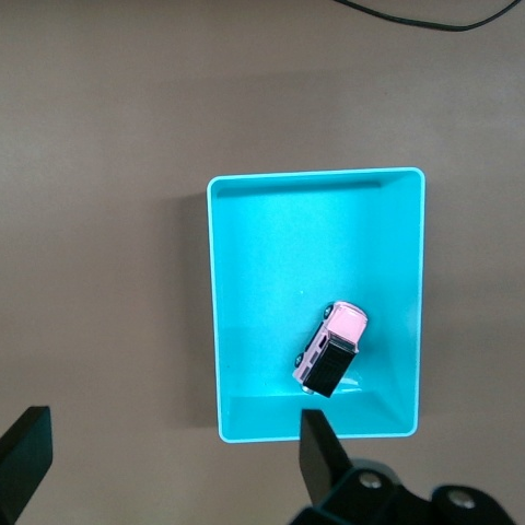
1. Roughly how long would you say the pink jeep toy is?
At full length, the pink jeep toy measures close to 12.9 cm.
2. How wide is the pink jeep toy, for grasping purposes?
The width across the pink jeep toy works out to 5.7 cm.
